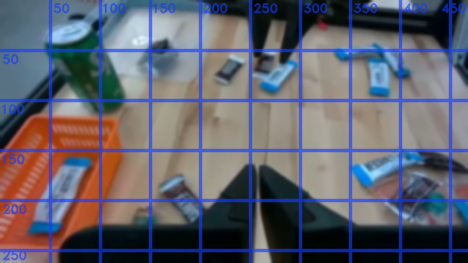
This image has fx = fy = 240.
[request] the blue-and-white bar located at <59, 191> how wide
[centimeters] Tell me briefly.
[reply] I'd estimate 3.4 centimetres.
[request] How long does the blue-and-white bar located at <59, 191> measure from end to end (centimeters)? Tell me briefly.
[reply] I'd put the blue-and-white bar located at <59, 191> at 9.4 centimetres.
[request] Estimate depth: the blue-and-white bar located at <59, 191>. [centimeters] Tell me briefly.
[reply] I'd estimate 27.7 centimetres.
